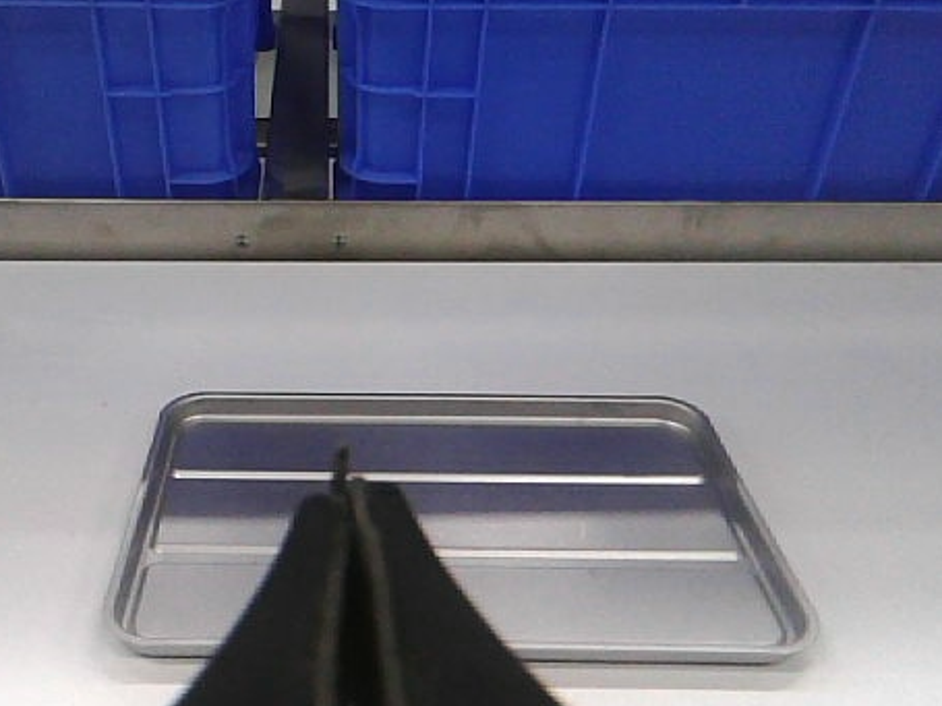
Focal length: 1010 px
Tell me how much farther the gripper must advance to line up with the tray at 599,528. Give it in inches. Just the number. 9.0
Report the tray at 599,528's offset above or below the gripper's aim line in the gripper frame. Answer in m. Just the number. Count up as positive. -0.148
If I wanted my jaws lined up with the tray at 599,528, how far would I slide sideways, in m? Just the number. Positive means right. +0.098
